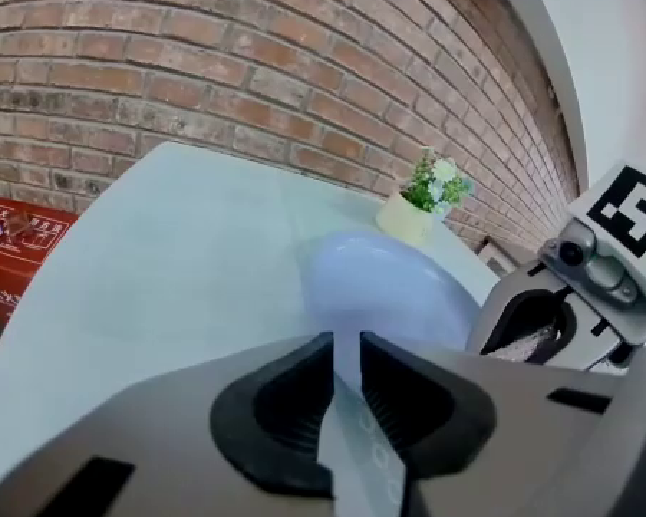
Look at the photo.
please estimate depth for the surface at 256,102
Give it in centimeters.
34.0 cm.

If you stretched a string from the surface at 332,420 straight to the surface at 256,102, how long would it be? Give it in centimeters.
47.1 cm.

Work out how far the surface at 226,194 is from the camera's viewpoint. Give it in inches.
11.3 in.

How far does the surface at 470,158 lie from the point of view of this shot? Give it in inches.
22.2 in.

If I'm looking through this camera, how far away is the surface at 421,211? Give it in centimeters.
34.5 cm.

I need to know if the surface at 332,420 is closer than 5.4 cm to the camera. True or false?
False.

